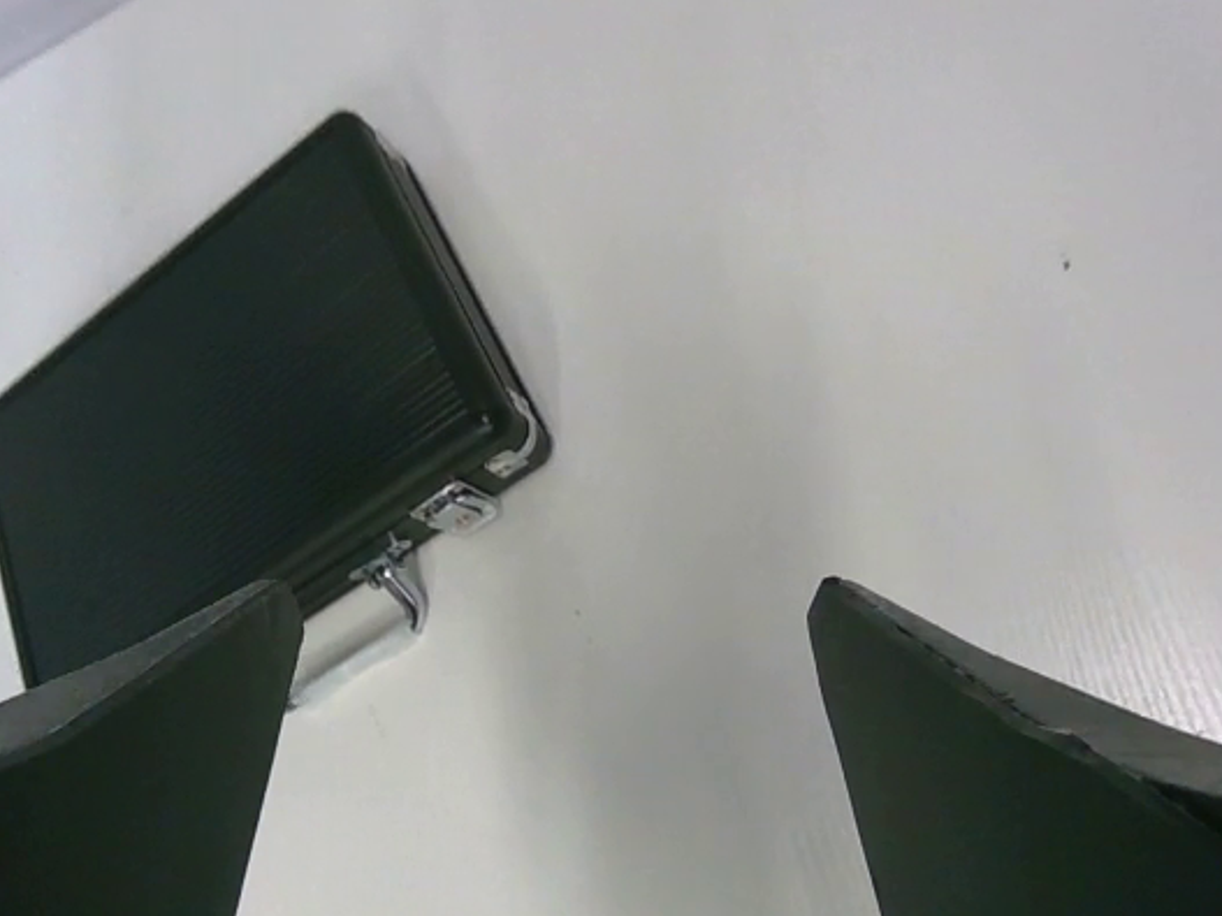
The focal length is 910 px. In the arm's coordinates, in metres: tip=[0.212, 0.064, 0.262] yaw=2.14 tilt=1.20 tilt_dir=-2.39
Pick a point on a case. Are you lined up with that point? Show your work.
Case: at (297, 402)
Spot straight below the gripper: (816, 686)
Offset right in the image ≈ -0.213 m
Offset up in the image ≈ 0.131 m
Image right, in the arm's axes = (cos(yaw), sin(yaw)) = (cos(2.14), sin(2.14)) = (-0.539, 0.842)
Image up, in the arm's axes = (-sin(yaw), cos(yaw)) = (-0.842, -0.539)
Move = offset right × image right + offset up × image up = -0.213 × (-0.539, 0.842) + 0.131 × (-0.842, -0.539) = (0.005, -0.250) m
Target = tip + move = (0.212, 0.064) + (0.005, -0.250) = (0.217, -0.186) m
Length of the move = √(0.005² + (-0.250)²) = 0.250 m
Lined up (within 0.02 m)? 0.250 ≥ 0.02, so no
